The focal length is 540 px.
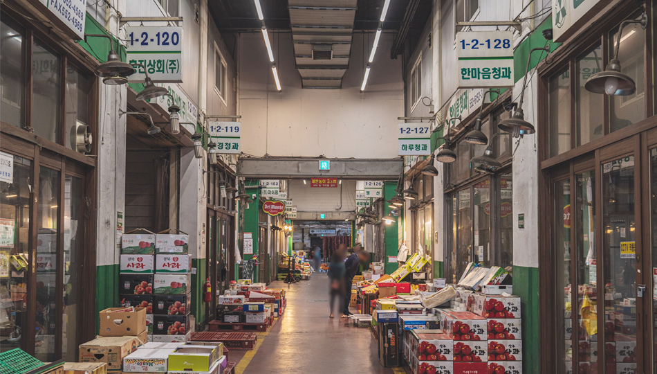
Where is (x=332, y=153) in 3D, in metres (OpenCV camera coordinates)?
(0.13, -0.99, 16.00)

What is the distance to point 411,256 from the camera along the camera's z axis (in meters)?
13.5

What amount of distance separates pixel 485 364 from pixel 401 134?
554 cm

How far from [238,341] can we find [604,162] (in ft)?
20.3

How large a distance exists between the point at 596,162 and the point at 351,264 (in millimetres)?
2378

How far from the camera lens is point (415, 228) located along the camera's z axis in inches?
601

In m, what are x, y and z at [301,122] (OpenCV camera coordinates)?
(-0.80, -1.88, 15.99)

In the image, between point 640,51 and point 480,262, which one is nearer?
point 640,51

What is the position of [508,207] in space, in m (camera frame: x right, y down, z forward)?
(2.35, 0.27, 7.09)

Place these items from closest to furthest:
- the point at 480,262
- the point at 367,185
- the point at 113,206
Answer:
the point at 113,206, the point at 480,262, the point at 367,185

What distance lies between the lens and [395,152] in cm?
1611

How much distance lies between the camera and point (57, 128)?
5.30 m

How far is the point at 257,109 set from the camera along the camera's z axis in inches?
631

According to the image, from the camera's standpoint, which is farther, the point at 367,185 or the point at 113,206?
the point at 367,185

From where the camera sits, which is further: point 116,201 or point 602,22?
point 116,201

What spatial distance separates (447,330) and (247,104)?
11.2 meters

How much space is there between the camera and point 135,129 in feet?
29.7

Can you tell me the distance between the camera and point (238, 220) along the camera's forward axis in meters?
16.4

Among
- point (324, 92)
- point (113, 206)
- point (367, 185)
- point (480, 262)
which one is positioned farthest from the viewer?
point (367, 185)

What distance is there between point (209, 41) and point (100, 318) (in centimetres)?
822

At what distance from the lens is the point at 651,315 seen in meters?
3.83

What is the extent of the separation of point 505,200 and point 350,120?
30.5ft

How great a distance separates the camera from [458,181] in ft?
31.4
